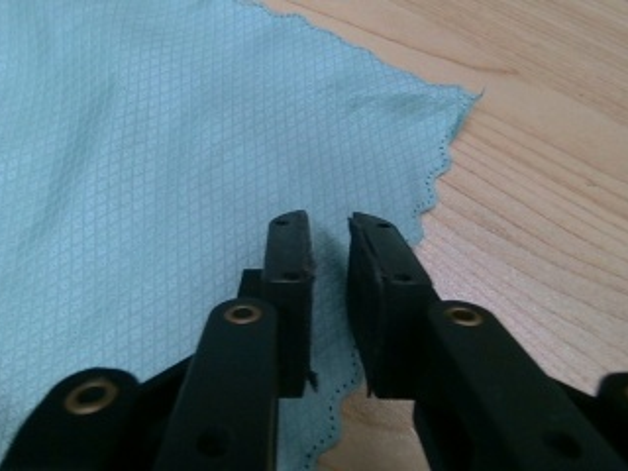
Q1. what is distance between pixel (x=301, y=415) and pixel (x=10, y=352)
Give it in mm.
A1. 62 millimeters

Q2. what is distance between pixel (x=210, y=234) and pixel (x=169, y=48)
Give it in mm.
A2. 72 millimeters

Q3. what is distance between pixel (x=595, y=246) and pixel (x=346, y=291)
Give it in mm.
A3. 78 millimeters

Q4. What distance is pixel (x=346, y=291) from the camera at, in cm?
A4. 9.6 centimeters

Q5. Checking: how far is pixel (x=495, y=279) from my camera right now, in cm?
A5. 11.7 centimeters

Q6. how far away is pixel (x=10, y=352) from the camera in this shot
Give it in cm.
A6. 8.5 centimeters

